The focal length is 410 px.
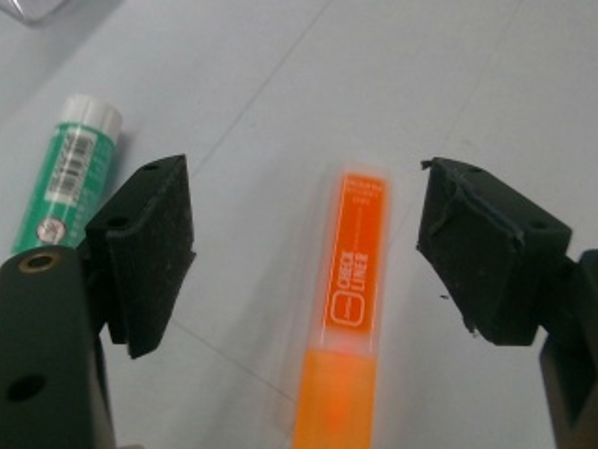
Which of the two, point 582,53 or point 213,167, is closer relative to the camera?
point 213,167

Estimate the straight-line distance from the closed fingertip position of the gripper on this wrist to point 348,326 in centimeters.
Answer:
6.3

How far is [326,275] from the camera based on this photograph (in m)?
0.159

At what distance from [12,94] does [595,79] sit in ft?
0.983

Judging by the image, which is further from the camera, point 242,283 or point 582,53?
point 582,53

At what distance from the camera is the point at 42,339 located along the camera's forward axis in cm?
5.6

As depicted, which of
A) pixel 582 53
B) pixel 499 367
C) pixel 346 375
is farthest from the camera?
pixel 582 53

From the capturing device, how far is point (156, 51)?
0.675ft

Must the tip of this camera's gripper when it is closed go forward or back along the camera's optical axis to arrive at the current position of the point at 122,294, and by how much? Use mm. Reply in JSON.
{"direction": "back", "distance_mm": 30}

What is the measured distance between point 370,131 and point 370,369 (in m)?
0.111

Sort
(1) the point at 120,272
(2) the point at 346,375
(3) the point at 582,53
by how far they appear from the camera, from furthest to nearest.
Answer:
(3) the point at 582,53, (2) the point at 346,375, (1) the point at 120,272

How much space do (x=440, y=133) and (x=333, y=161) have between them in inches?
2.20

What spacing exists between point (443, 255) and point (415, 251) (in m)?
0.083

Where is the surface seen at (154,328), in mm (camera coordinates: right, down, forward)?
(-30, 22, 84)

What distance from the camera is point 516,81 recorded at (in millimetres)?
217

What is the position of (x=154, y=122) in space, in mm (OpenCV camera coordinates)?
(-70, -49, 191)

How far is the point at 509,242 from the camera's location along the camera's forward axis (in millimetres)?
79

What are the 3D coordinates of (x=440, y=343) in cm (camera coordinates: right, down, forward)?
(5.7, 4.8, 16.7)

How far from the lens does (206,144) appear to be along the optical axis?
0.622 feet

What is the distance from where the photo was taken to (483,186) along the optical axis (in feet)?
0.303

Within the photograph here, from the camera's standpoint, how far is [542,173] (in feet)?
0.654

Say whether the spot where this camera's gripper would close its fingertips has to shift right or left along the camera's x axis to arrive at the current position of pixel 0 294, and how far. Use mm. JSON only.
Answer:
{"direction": "left", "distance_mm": 49}

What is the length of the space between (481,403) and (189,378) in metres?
0.114

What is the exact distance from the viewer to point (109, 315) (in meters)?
0.078

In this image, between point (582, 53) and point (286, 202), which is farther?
point (582, 53)

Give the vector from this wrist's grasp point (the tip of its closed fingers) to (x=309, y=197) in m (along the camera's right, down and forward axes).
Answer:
(0.005, -0.008, 0.077)

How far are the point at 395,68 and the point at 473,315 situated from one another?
0.527 ft
